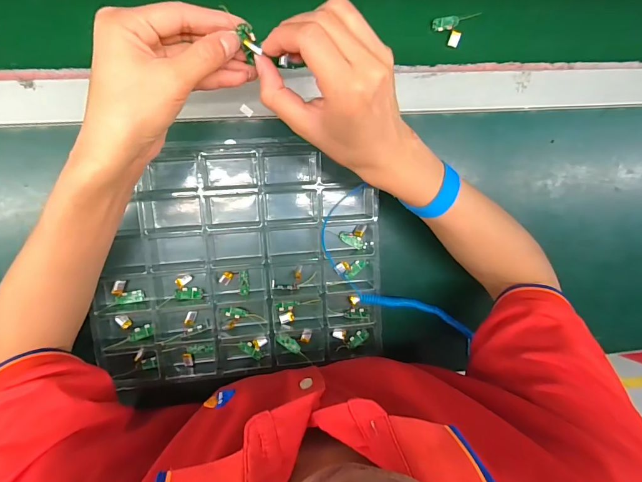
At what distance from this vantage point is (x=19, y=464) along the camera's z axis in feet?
0.732

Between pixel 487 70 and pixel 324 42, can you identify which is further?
pixel 487 70

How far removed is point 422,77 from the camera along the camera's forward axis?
0.385 metres

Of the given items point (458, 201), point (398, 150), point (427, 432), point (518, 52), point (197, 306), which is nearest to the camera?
point (427, 432)

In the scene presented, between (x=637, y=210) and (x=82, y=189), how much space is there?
0.570 meters

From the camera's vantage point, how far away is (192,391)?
400 mm

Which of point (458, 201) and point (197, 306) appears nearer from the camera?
point (458, 201)

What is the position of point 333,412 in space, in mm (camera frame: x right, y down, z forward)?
(8, 118, 254)

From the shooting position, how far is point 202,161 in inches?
14.10

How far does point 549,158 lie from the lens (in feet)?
1.378

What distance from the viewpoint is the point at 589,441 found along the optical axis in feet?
0.769

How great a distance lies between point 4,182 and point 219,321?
0.245m

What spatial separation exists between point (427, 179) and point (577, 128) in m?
0.246

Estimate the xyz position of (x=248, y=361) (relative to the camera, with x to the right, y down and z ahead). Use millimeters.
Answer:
(-82, 134, 404)

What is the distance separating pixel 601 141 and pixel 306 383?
0.418m

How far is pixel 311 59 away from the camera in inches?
8.68

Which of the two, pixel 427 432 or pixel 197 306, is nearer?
pixel 427 432

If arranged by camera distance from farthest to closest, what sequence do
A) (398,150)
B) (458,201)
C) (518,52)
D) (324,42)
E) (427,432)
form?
(518,52), (458,201), (398,150), (427,432), (324,42)

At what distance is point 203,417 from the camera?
289 mm

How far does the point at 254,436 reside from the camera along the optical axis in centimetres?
23.4

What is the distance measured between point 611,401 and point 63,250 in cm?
39.9

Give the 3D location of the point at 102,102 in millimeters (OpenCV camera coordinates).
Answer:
(-131, -83, 213)

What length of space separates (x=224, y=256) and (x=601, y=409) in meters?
0.328
